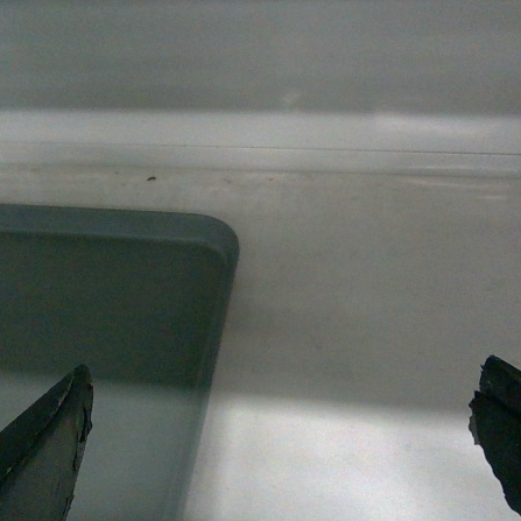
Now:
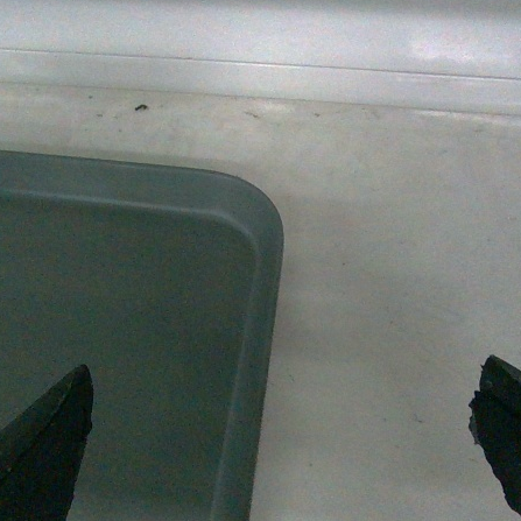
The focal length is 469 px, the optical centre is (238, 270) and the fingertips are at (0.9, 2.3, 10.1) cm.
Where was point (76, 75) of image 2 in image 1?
[108, 159]
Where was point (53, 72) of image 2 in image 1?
[91, 157]
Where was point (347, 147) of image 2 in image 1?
[290, 199]
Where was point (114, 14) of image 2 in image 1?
[138, 120]
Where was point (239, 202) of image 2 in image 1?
[214, 232]
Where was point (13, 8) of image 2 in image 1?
[65, 118]
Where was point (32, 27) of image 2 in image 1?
[77, 129]
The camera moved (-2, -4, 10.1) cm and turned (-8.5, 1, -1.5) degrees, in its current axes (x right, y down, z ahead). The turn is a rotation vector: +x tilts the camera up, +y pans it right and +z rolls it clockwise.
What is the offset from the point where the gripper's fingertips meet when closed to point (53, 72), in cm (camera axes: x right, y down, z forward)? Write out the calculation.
Same point in image 1: (91, 157)
Lens distortion: small
Corrected for the turn = (91, 157) rotated by (8.5, -1, 1.5) degrees = (79, 75)
Shift in x = 79 − 53 = 26 px
Pixels from centre = 79 − 238 = -159 px
Depth = (focal length × move right − pixels from centre × move ahead) / shift = (469 × (-2) − (-159) × 10.1) / 26 = (-938 − (-1605.9)) / 26 = 667.9 / 26 = 25.7 cm
Right of the camera ≈ -10.3 cm
Down from the camera ≈ -11.0 cm
Offset = (right, down, depth) − fingertips = (-10.3, -11.0, 25.7) − (0.9, 2.3, 10.1) = (-11.2, -13.3, 15.6) cm
Between the fingers? no
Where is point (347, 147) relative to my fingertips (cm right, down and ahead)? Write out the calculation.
Same point in image 1: (290, 199)
Lens distortion: small
Corrected for the turn = (290, 199) rotated by (8.5, -1, 1.5) degrees = (286, 127)
Shift in x = 286 − 347 = -61 px
Pixels from centre = 286 − 238 = 48 px
Depth = (focal length × move right − pixels from centre × move ahead) / shift = (469 × (-2) − 48 × 10.1) / (-61) = (-938 − 484.8) / (-61) = -1422.8 / (-61) = 23.3 cm
Right of the camera = (x − centre x) × depth / focal length = (347 − 238) × 23.3 / 469 = 5.4 cm
Down from the camera = (y − centre y) × depth / focal length = (147 − 270) × 23.3 / 469 = -6.1 cm
Offset = (right, down, depth) − fingertips = (5.4, -6.1, 23.3) − (0.9, 2.3, 10.1) = (4.5, -8.4, 13.2) cm
Between the fingers? no
